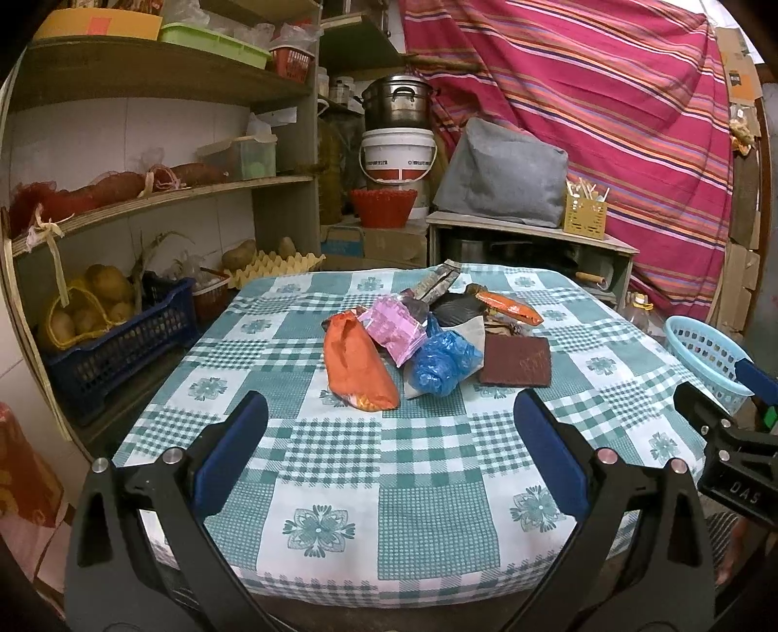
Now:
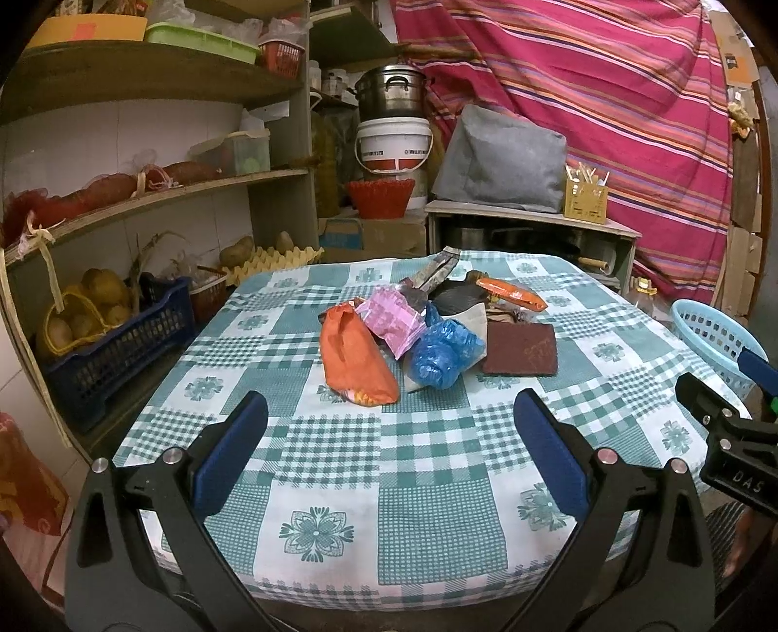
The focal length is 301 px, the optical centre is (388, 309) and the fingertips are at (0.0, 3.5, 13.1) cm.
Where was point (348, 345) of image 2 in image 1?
[350, 351]
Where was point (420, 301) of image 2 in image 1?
[422, 312]
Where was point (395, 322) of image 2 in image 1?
[397, 331]
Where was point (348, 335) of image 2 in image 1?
[351, 342]
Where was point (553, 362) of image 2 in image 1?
[546, 374]
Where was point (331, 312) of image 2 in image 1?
[334, 319]
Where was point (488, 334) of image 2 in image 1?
[486, 345]
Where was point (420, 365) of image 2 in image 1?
[421, 373]
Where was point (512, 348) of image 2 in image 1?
[508, 359]
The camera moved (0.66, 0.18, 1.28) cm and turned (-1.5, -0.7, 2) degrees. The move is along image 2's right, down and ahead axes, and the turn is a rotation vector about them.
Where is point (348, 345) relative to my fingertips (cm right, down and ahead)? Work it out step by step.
In image 1: (350, 351)
Lens distortion: small
Corrected for the turn = (350, 351) rotated by (1.5, 0.7, -2) degrees = (355, 344)
Parallax in x = 355 − 348 = 7 px, too small to triangulate
Depth by eye ≈ 32.4 cm
Right of the camera = (x − centre x) × depth ÷ focal length = (348 − 388) × 32.4 ÷ 301 = -4.3 cm
Down from the camera = (y − centre y) × depth ÷ focal length = (345 − 309) × 32.4 ÷ 301 = 3.9 cm
Offset = (right, down, depth) − fingertips = (-4.3, 3.9, 32.4) − (0.0, 3.5, 13.1) = (-4.3, 0.4, 19.3) cm
Between the fingers? no
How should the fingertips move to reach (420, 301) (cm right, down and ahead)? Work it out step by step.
In image 1: (422, 312)
Lens distortion: small
Corrected for the turn = (422, 312) rotated by (1.5, 0.7, -2) degrees = (426, 303)
Parallax in x = 426 − 420 = 6 px, too small to triangulate
Depth by eye ≈ 30.3 cm
Right of the camera = (x − centre x) × depth ÷ focal length = (420 − 388) × 30.3 ÷ 301 = 3.2 cm
Down from the camera = (y − centre y) × depth ÷ focal length = (301 − 309) × 30.3 ÷ 301 = -0.8 cm
Offset = (right, down, depth) − fingertips = (3.2, -0.8, 30.3) − (0.0, 3.5, 13.1) = (3.2, -4.3, 17.2) cm
Between the fingers? no
